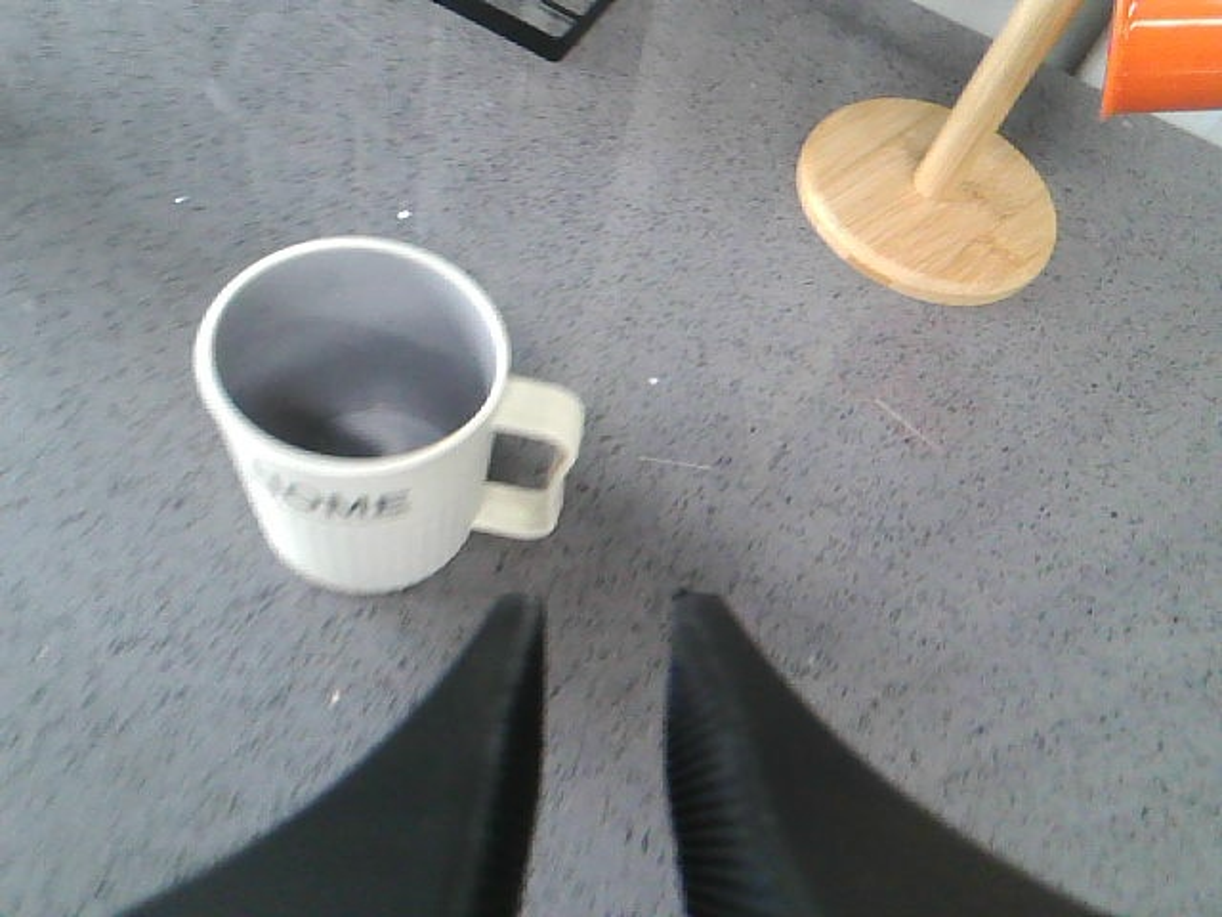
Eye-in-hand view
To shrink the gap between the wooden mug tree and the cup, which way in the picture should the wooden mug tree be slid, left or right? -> Left.
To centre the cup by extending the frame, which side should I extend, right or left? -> Left.
